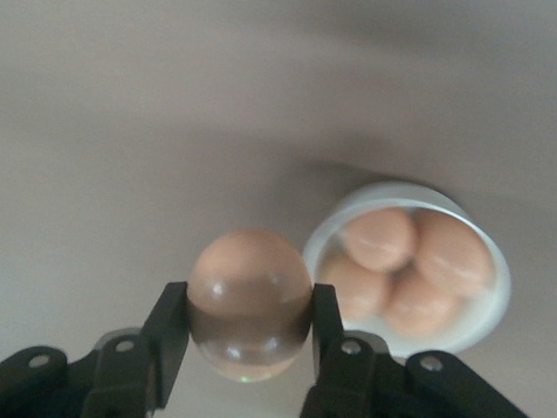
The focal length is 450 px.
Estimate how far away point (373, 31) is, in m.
0.264
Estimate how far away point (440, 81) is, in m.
0.268
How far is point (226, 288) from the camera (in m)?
0.134
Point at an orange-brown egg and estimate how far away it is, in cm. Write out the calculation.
Location: (421, 309)
Edge pixels: (392, 293), (446, 325)
Size in pixels = sqrt((446 - 392)**2 + (325 - 293)**2) = 63 px
Physical size ~ 4.1 cm
Distance from the camera = focal length * physical size / size in pixels = 450 * 4.1 / 63 = 29.3 cm
